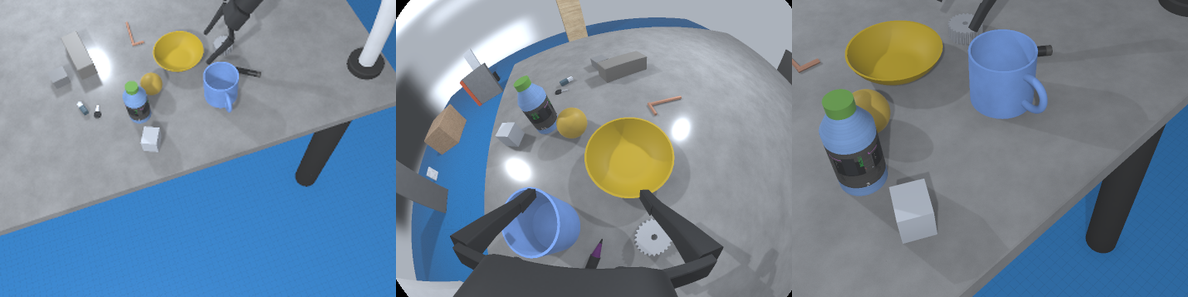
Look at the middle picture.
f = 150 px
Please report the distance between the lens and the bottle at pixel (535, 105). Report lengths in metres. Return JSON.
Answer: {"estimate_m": 0.240}
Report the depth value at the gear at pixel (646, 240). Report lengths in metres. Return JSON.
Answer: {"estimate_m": 0.158}
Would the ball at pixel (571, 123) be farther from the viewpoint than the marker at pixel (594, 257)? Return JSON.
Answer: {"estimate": true}
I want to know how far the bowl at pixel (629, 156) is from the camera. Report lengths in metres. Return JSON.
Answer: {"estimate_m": 0.239}
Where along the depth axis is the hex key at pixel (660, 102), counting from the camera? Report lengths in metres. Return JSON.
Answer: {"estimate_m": 0.285}
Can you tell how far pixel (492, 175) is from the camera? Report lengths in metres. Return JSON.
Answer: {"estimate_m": 0.281}
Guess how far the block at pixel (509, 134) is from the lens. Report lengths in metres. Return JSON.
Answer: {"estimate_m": 0.276}
